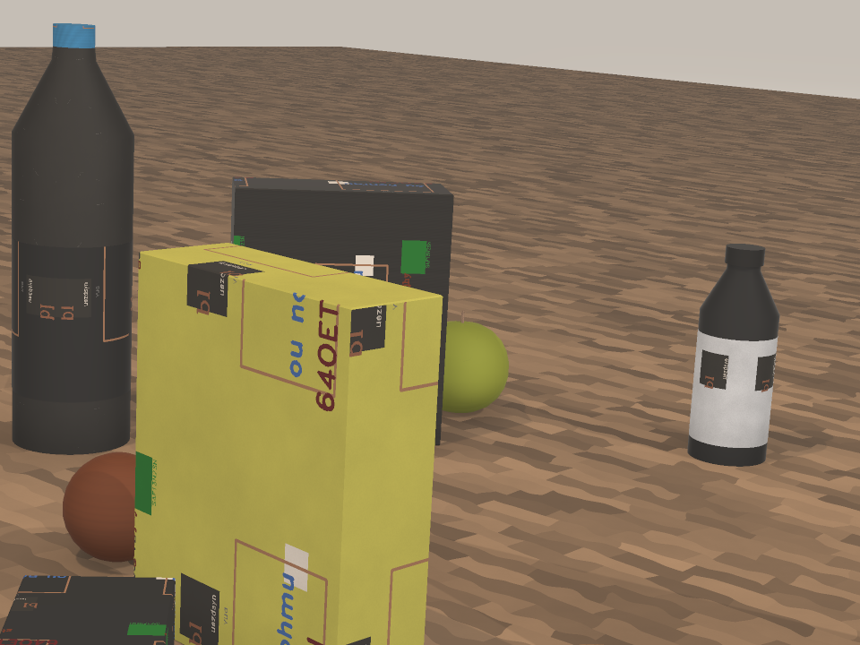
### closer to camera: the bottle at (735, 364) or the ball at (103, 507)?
The ball

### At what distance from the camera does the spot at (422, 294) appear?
2.7 feet

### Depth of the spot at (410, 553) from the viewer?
2.7 feet

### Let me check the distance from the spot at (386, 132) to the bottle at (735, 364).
8.0 feet

